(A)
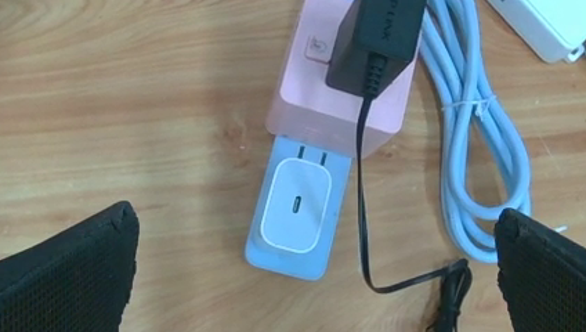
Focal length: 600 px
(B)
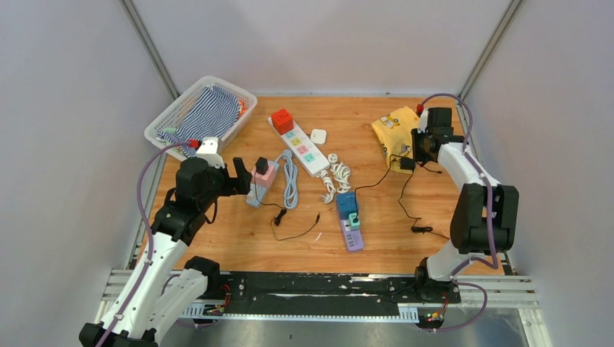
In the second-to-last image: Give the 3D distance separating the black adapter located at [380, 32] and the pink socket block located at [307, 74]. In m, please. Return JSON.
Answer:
{"estimate_m": 0.052}
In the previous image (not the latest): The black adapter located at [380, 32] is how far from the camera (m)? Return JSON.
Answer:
{"estimate_m": 0.229}
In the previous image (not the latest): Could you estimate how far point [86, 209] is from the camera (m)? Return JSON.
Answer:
{"estimate_m": 0.330}
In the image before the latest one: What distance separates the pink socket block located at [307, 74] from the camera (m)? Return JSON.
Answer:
{"estimate_m": 0.272}
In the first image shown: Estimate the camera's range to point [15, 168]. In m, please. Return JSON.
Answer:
{"estimate_m": 0.328}
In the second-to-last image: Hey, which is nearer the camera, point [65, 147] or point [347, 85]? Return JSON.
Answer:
{"estimate": "point [347, 85]"}
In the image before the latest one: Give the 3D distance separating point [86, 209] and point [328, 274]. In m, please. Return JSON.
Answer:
{"estimate_m": 0.139}
